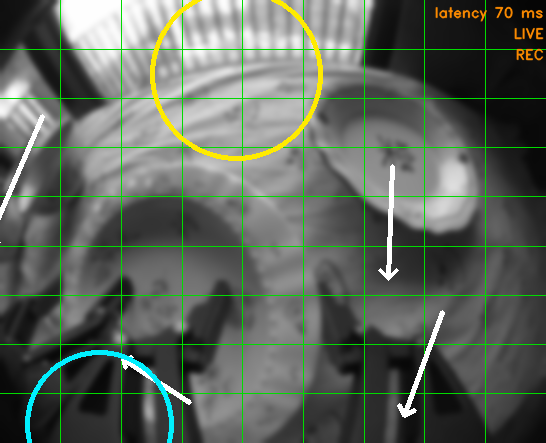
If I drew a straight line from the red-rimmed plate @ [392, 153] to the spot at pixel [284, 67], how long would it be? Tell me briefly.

I get 18.8 centimeters.

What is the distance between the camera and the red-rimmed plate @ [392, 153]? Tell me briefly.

Looks like 16.3 centimeters.

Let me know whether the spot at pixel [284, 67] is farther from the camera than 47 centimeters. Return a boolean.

false

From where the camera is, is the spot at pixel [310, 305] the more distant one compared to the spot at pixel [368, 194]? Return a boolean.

false

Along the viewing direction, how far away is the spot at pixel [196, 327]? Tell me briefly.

The spot at pixel [196, 327] sits about 7.6 centimeters away.

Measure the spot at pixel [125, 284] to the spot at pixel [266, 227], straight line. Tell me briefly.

I'd say 11.2 centimeters.

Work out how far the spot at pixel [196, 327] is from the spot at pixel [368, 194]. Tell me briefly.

About 12.0 centimeters, straight-line.

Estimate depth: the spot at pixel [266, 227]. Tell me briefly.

It's roughly 11.2 centimeters from the lens.

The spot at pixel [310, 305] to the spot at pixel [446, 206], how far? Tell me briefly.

About 14.5 centimeters, straight-line.

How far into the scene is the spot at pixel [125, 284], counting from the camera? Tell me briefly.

The depth is 12.3 centimeters.

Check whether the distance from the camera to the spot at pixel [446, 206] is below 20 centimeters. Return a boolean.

true

